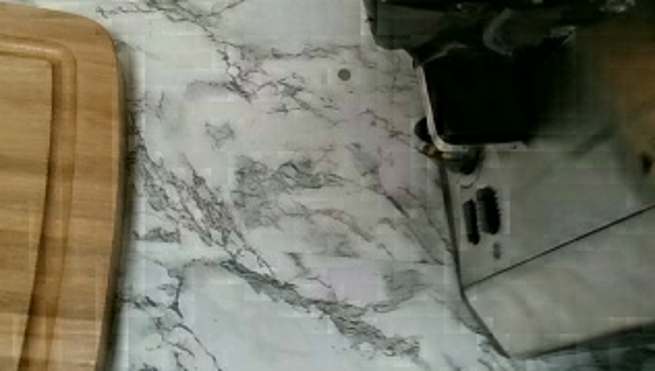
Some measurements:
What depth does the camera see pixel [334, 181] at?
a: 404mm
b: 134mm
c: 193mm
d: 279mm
d
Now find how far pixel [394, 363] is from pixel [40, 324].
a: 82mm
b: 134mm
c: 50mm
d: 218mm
b
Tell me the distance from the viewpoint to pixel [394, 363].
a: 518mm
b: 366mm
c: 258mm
c
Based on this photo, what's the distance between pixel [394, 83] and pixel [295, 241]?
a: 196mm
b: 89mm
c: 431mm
b
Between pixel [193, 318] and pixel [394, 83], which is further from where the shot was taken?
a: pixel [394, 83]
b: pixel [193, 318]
a
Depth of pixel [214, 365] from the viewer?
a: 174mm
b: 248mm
b
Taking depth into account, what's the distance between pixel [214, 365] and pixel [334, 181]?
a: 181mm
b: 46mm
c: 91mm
c
